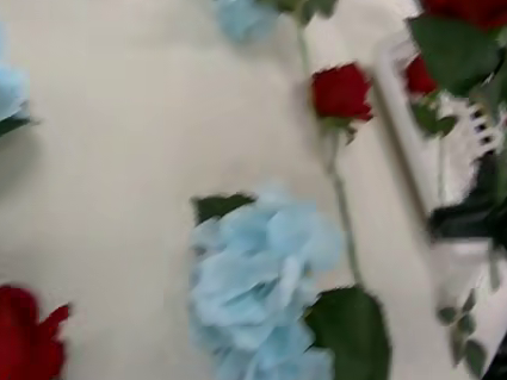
Planning a pinch grasp: is the red rose at column 342, row 91 narrower than the 2.9cm finger gap? Write 1 for yes and 0 for no. -> 0
I want to know how far the red rose at column 342, row 91 is from the camera. (in centimetres) Digits only. -> 54.7
